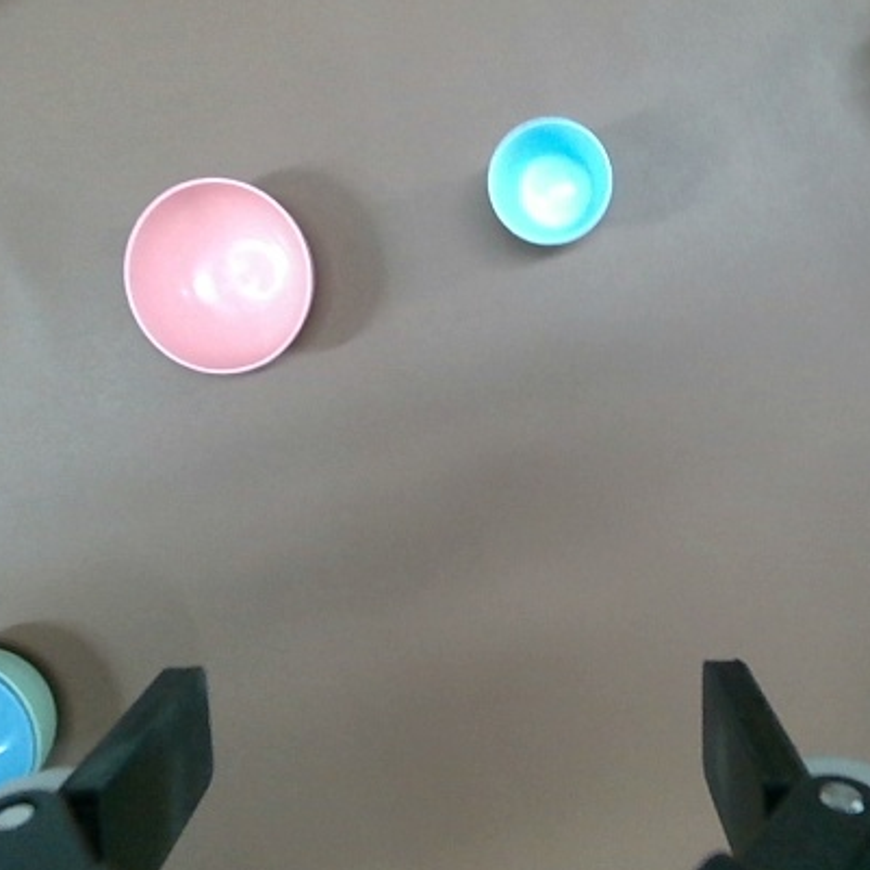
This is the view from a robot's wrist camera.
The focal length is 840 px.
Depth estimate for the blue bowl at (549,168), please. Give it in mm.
595
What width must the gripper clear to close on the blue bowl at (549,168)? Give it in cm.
8.2
